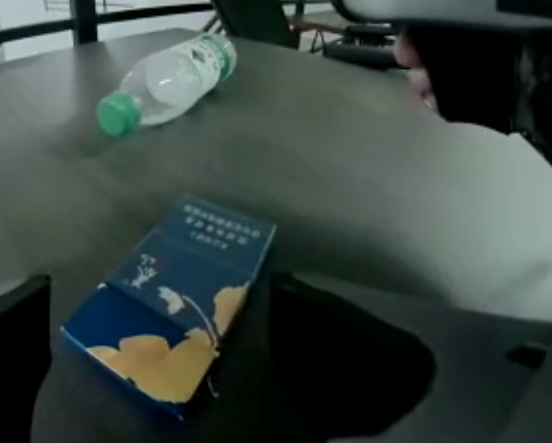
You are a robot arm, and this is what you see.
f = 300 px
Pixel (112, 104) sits 179mm from the camera.
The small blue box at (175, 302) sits 118mm from the camera.
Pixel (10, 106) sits 234mm from the camera.
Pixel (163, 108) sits 243mm from the camera.
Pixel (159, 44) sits 504mm from the camera.
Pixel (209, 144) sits 249mm from the camera.
